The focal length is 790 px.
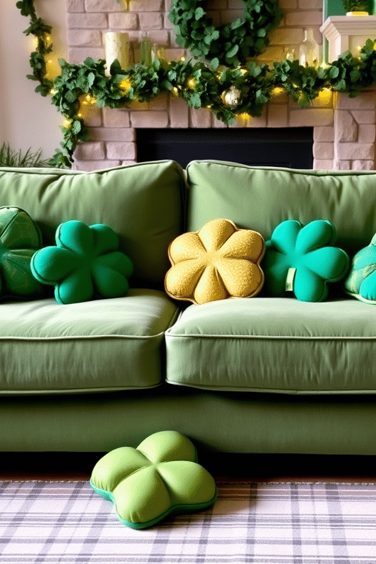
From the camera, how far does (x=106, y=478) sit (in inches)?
80.7

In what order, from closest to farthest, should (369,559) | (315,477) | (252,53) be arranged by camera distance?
(369,559)
(315,477)
(252,53)

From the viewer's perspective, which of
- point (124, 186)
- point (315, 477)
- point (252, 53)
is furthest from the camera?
point (252, 53)

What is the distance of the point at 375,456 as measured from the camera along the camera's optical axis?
231 centimetres

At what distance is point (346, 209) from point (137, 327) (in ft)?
2.82

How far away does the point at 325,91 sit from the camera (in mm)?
4211

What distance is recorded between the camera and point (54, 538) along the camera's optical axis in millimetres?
1934

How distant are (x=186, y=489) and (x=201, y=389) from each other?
0.86ft

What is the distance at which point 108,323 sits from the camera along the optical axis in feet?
7.00

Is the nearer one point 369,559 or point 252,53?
point 369,559

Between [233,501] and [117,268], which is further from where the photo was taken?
[117,268]

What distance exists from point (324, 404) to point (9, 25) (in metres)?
3.50

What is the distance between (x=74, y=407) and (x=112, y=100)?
8.00 feet

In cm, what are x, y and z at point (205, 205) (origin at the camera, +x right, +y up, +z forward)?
(6, 26, 264)

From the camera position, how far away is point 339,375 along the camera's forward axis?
6.73 ft

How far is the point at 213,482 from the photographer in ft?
6.76

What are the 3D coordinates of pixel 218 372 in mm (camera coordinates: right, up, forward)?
(78, -232, 2076)

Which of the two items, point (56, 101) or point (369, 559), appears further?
point (56, 101)

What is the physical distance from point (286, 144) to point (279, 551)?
2961mm

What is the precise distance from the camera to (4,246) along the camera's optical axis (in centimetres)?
246

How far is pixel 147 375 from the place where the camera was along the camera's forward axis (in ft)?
6.88

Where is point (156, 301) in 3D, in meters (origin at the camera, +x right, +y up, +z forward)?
(-0.10, -0.06, 2.41)

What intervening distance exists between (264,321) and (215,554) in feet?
1.94
